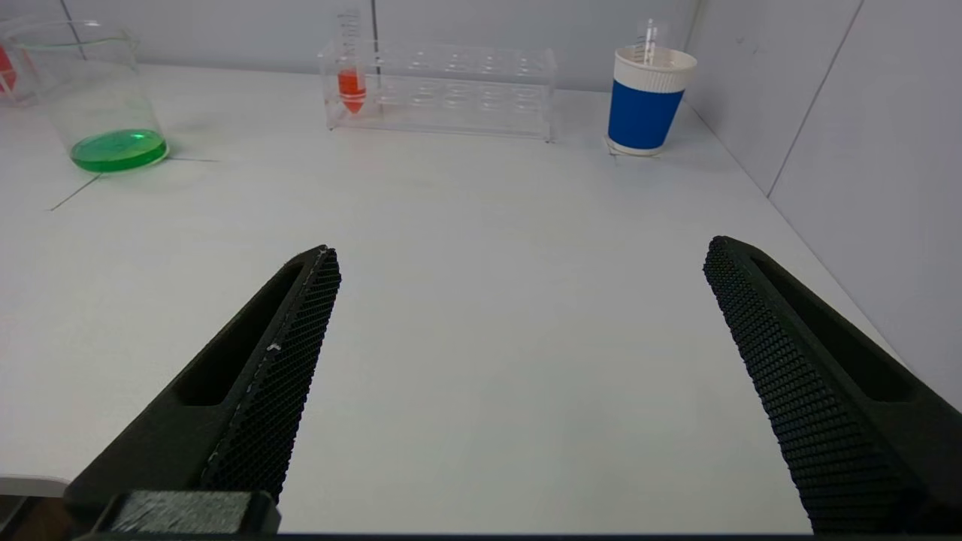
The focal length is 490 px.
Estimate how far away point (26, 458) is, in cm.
21.9
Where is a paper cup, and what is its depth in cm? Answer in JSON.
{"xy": [649, 85], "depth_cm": 45.0}
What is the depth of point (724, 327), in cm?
30.9
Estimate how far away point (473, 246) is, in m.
0.363
